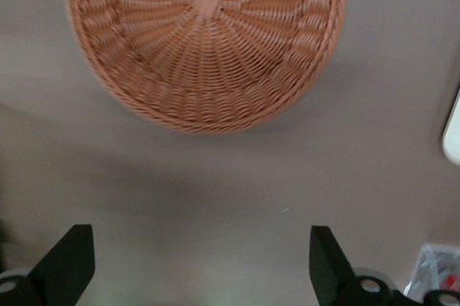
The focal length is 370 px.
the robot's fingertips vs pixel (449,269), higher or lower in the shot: higher
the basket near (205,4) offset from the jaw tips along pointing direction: 29 cm
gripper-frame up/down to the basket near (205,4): up: 13 cm
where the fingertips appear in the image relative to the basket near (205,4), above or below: below
